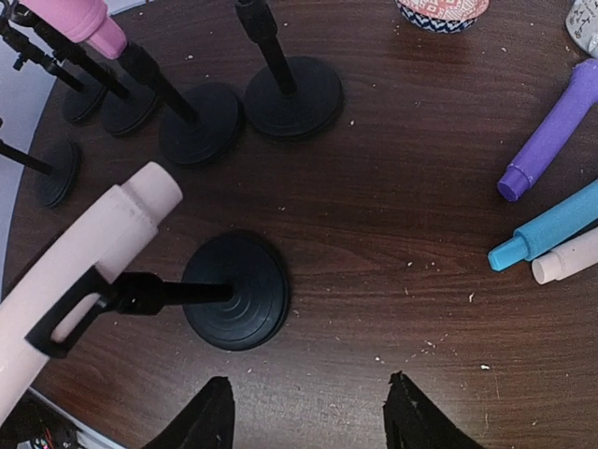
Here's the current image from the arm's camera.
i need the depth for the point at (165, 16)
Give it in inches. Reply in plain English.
Relative to the camera, the point at (165, 16) sits at a depth of 16.6 in.
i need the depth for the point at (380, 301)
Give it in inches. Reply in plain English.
Relative to the camera, the point at (380, 301) sits at a depth of 10.7 in.
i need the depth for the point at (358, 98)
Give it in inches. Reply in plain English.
Relative to the camera, the point at (358, 98) sits at a depth of 12.5 in.
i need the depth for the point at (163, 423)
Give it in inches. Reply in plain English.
Relative to the camera, the point at (163, 423) sits at a depth of 11.2 in.
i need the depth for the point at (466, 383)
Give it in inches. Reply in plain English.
Relative to the camera, the point at (466, 383) sits at a depth of 9.4 in.
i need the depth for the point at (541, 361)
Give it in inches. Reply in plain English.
Relative to the camera, the point at (541, 361) sits at a depth of 8.9 in.
